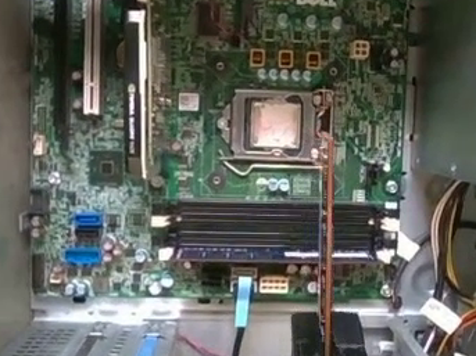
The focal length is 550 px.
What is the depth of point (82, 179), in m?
0.357
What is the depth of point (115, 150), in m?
0.358
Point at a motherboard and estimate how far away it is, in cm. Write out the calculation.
Position in the image: (193, 72)
Edge pixels: (32, 108), (403, 120)
Apparent size = sqrt((403 - 32)^2 + (120 - 108)^2) = 371 px
Actual size ≈ 24.4 cm
Distance from the camera = focal length * actual size / apparent size = 550 * 24.4 / 371 = 36.2 cm
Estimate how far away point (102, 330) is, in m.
0.358
